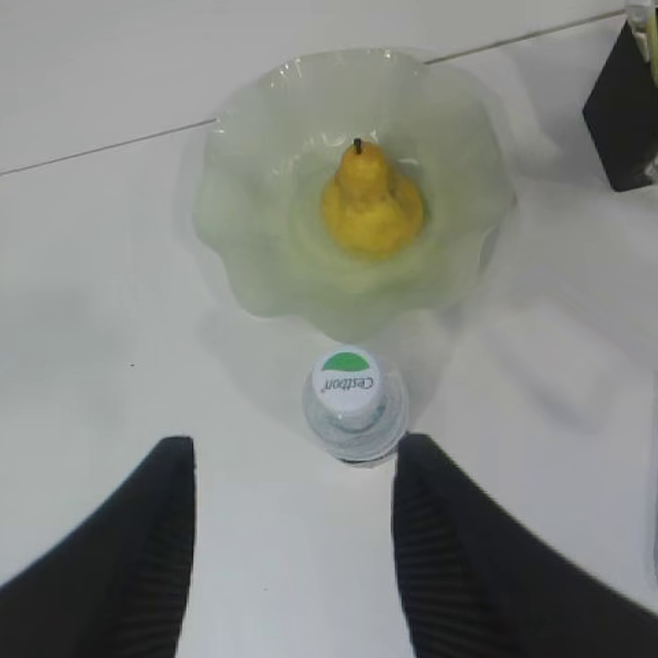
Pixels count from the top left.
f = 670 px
Operator: Tell me whether the jaws would still fall short of the bottle at (x=354, y=394) once pushed 300 millimeters along their axis. (Y/N)
Robot: N
Operator: Relative to the gripper, is the bottle at (x=354, y=394) on the left? (Y/N)
Robot: N
